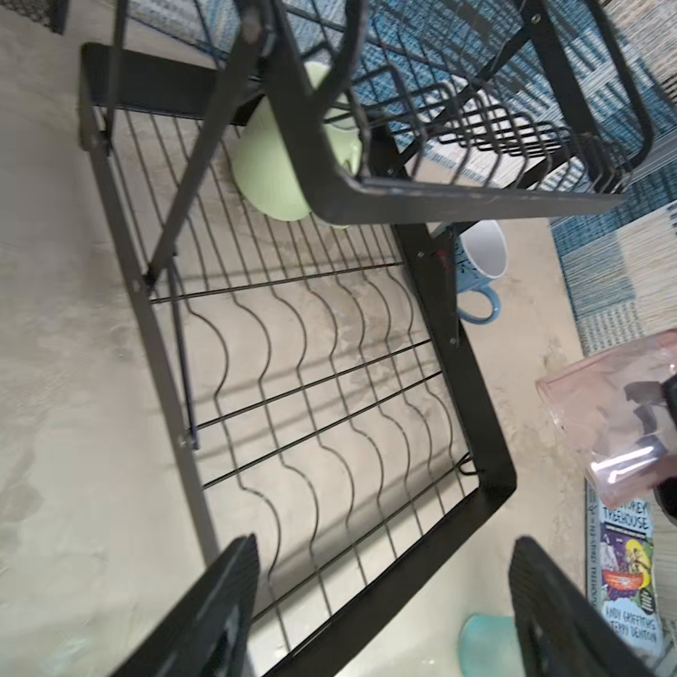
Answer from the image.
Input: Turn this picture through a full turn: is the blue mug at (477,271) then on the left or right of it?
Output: right
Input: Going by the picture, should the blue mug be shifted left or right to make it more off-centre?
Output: right
